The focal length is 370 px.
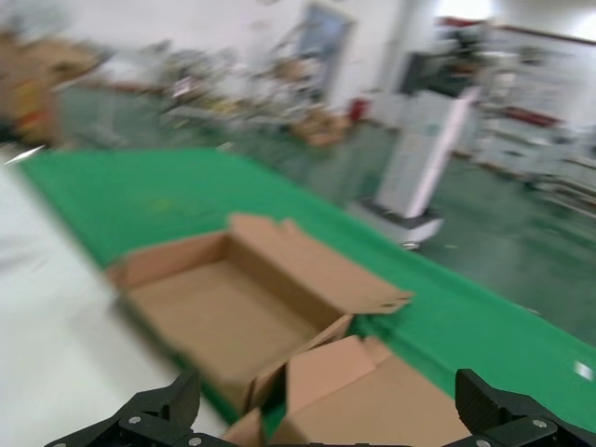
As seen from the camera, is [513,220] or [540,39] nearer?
[513,220]

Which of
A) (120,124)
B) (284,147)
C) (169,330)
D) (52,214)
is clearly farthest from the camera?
(284,147)

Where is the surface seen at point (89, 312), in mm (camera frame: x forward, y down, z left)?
(435, 104, 252)

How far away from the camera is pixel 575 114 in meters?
4.99

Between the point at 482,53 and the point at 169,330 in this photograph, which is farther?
the point at 482,53

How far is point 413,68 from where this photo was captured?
573.3 centimetres

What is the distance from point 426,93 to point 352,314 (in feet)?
7.24

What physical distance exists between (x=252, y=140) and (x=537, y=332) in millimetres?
4161

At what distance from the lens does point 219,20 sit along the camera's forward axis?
4594 mm

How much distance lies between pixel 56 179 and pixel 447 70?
2.41 m

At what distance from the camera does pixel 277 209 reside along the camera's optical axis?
2.789 ft

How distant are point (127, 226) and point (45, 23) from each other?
425.1cm

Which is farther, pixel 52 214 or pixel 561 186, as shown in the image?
pixel 561 186

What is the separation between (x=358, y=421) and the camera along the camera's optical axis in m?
0.37

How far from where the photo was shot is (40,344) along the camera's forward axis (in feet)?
1.24

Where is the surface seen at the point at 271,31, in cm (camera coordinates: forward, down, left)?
(505.5, -271.3, 39.8)

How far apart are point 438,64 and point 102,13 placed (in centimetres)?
357.5

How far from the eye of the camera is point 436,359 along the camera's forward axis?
52.0 centimetres

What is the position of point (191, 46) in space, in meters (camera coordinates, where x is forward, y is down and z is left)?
(4.554, -2.260, 1.366)

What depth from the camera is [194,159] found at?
1003 millimetres

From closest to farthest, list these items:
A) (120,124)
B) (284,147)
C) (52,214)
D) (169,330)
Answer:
(169,330)
(52,214)
(120,124)
(284,147)

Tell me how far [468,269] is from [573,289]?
93.7cm

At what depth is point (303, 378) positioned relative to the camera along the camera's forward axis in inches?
14.71
